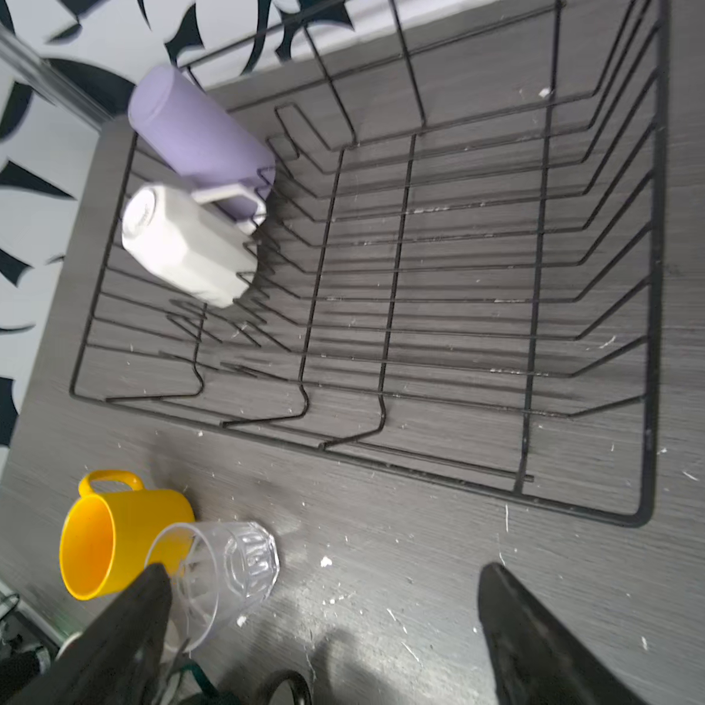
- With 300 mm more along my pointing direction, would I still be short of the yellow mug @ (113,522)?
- No
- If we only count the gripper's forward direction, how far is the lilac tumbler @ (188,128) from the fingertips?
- Estimated 32.2 cm.
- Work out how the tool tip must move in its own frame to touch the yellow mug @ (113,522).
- It's 18.2 cm to the left, 17.5 cm down and 17.2 cm forward.
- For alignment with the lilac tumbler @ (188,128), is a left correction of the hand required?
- Yes
